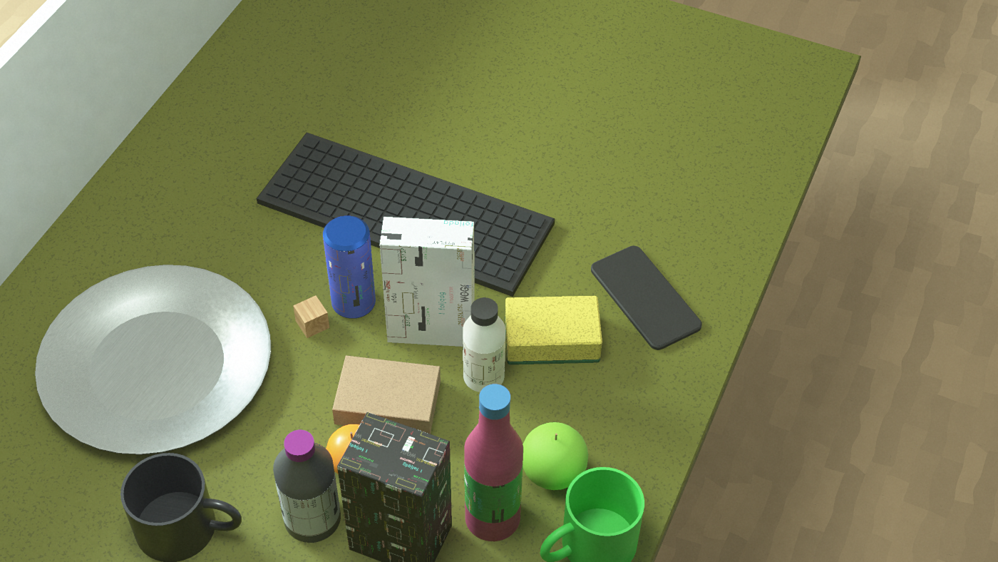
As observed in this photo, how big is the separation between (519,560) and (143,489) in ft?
1.338

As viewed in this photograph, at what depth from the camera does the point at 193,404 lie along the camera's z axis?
1639 mm

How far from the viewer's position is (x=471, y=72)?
1.995 meters

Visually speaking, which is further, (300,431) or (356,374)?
(356,374)

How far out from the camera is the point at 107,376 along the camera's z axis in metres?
1.662

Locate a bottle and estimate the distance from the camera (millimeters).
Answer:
(493, 469), 1428 millimeters

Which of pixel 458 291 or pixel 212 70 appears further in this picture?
pixel 212 70

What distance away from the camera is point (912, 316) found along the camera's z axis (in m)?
2.522

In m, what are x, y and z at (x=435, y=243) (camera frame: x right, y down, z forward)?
(-0.069, -0.041, 1.564)

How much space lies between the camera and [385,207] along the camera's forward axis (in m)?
1.813

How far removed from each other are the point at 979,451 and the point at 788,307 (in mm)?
402

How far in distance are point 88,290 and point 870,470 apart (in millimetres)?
1283

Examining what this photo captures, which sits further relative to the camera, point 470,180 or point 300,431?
point 470,180

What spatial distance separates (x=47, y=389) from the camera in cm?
163.0

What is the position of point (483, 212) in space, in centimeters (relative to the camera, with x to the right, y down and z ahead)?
(-1.9, -8.7, 181.5)

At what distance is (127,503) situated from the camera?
4.919 feet

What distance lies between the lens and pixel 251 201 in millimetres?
1840

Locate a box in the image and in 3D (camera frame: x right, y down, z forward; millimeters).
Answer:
[427, 279], at (-80, -1, 1605)

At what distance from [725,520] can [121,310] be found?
1.033m
